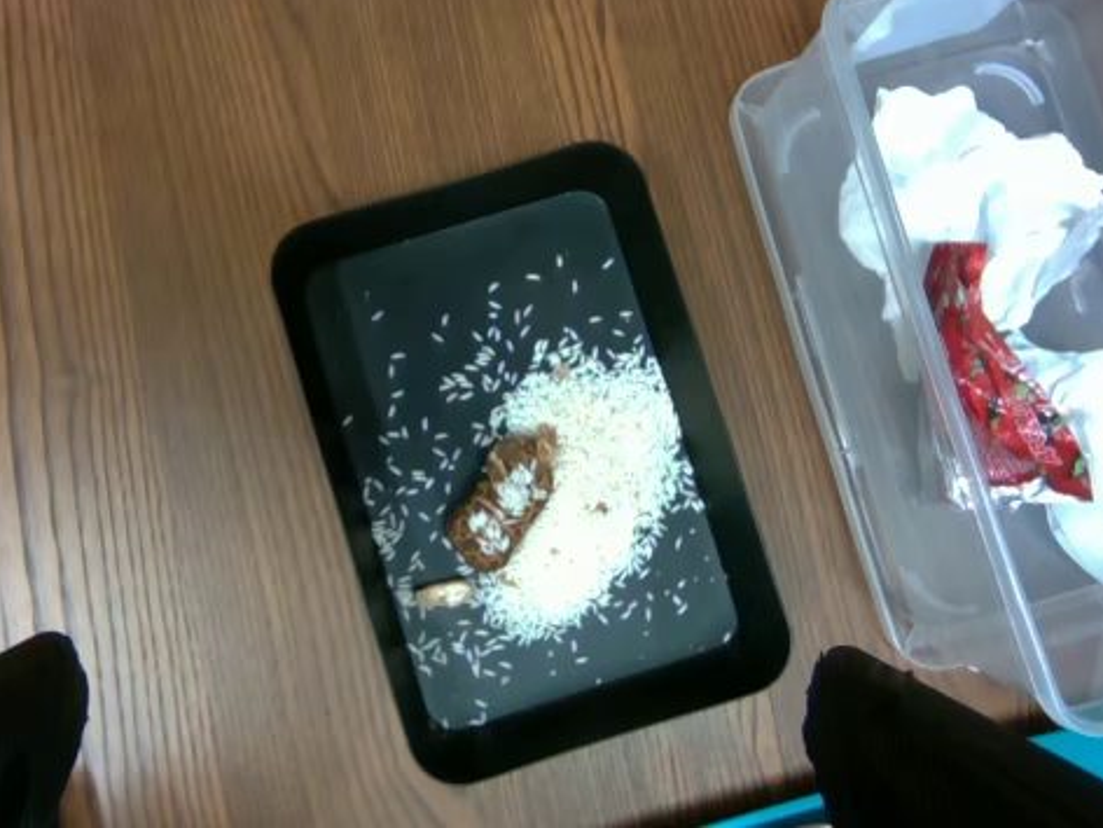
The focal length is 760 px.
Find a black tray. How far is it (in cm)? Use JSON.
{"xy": [447, 267], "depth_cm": 39.9}
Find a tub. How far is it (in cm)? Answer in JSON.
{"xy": [798, 267], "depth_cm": 40.0}
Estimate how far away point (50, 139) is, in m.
0.40
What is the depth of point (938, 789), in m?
0.07
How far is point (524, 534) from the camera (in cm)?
37.2
